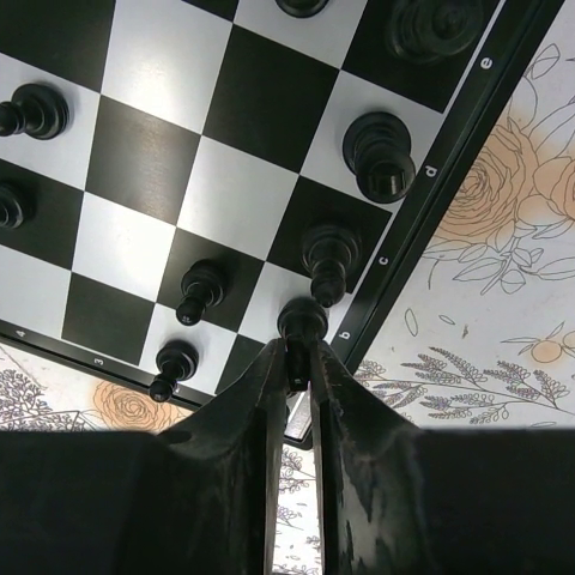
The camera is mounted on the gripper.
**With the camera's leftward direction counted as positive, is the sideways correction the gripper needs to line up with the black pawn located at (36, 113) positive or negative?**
Positive.

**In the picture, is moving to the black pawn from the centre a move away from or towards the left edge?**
Towards.

